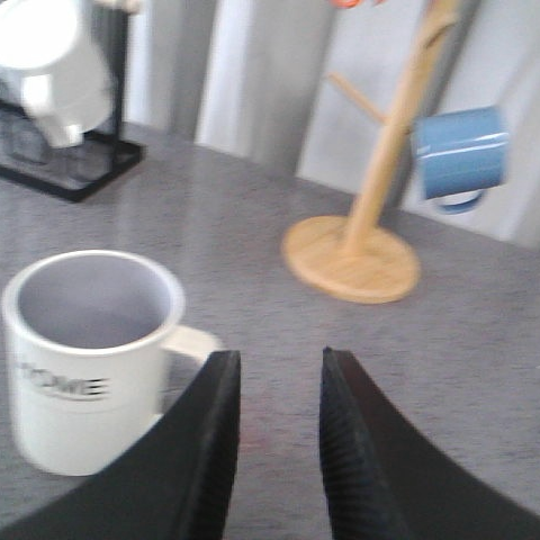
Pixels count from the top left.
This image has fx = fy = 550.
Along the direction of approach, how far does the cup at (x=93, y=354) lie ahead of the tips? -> 4.8 in
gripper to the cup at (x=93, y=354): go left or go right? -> left
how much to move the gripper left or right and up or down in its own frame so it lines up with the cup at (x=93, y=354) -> left by 3.4 in, down by 2.3 in
